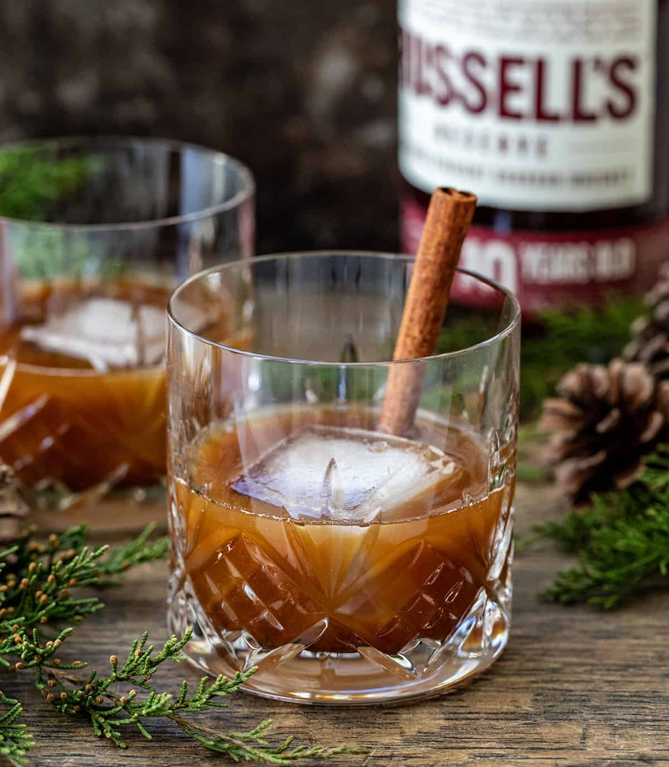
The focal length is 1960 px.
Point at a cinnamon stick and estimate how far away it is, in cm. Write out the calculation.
Position in the image: (425, 302)
Endpoints: (391, 433), (455, 189)
Size in the image = sqrt((455 - 391)^2 + (433 - 189)^2) = 252 px
True size: about 6.3 cm
Distance = focal length * true size / size in the image = 1960 * 6.3 / 252 = 49.0 cm
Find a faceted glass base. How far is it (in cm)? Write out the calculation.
Position in the image: (345, 668)
Endpoints: (187, 654), (493, 661)
Size in the image = sqrt((493 - 187)^2 + (661 - 654)^2) = 306 px
True size: about 7.3 cm
Distance = focal length * true size / size in the image = 1960 * 7.3 / 306 = 46.8 cm
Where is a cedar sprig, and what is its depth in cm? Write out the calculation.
Position in the image: (165, 705)
Endpoints: (38, 670), (365, 751)
Size in the image = sqrt((365 - 38)^2 + (751 - 670)^2) = 337 px
True size: about 7.7 cm
Distance = focal length * true size / size in the image = 1960 * 7.7 / 337 = 44.8 cm
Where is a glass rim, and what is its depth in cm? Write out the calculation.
Position in the image: (324, 363)
Endpoints: (167, 301), (517, 320)
Size in the image = sqrt((517 - 167)^2 + (320 - 301)^2) = 351 px
True size: about 8.5 cm
Distance = focal length * true size / size in the image = 1960 * 8.5 / 351 = 47.5 cm
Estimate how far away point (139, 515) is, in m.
0.57
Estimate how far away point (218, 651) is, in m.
0.47
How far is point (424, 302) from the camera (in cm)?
48.8
